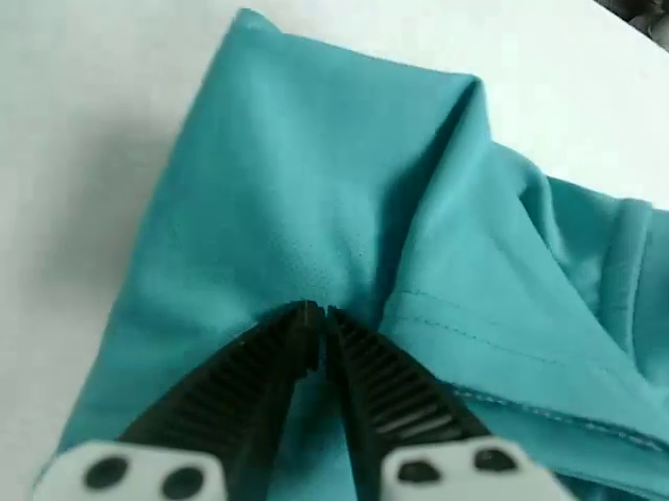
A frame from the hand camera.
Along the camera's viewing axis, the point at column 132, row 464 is 7.2 centimetres out.
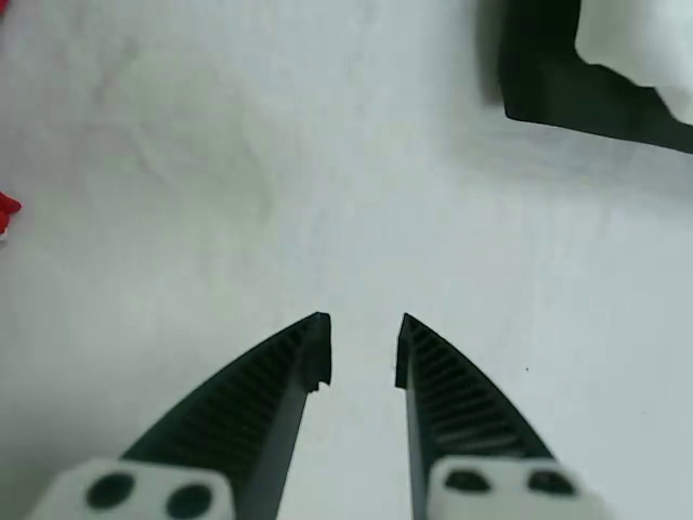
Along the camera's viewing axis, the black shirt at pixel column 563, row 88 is 16.1 centimetres out.
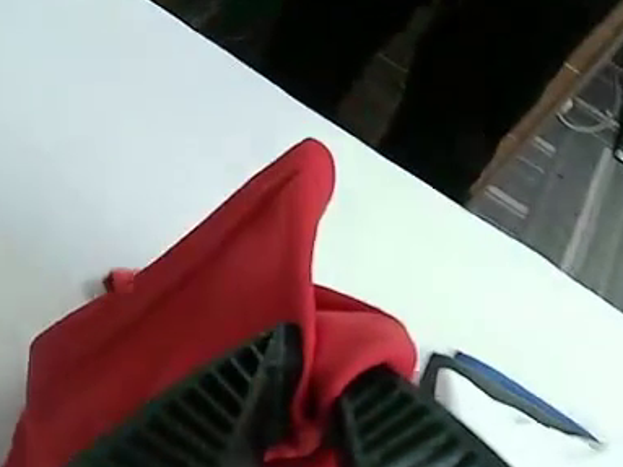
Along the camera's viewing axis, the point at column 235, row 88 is 53.9 centimetres out.
